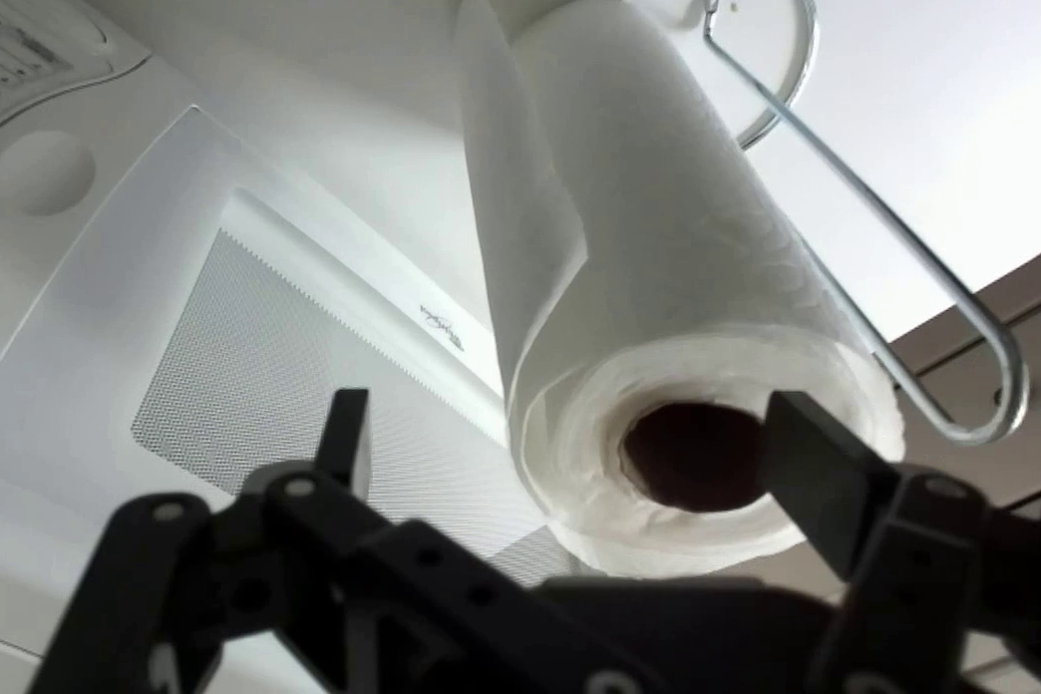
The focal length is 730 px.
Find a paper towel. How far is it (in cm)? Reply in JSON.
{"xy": [665, 306], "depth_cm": 17.9}
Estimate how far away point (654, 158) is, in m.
0.230
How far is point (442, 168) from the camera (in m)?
0.442
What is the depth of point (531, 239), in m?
0.225
